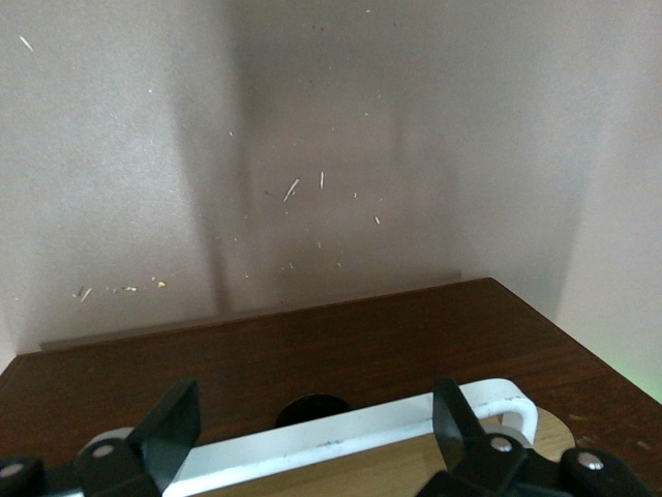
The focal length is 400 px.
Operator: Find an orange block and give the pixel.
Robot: The camera can't see the orange block from here.
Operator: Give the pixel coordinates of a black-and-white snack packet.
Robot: This photo doesn't show any black-and-white snack packet.
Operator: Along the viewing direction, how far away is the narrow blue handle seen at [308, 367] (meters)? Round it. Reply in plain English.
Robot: I can't see the narrow blue handle here.
